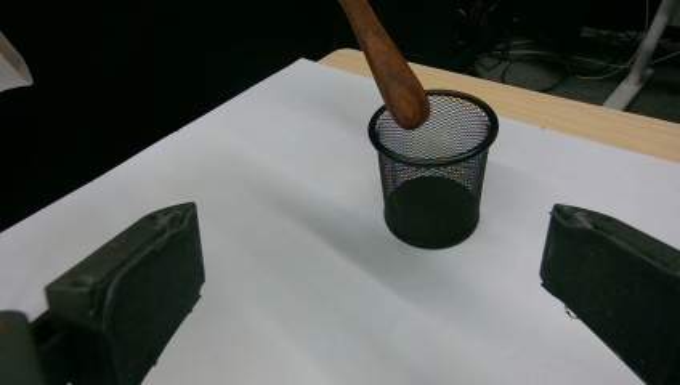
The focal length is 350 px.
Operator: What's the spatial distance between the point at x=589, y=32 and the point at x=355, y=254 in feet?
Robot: 6.8 ft
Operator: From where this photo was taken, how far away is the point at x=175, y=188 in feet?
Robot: 1.3 ft
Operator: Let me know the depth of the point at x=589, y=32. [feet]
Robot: 5.6 ft
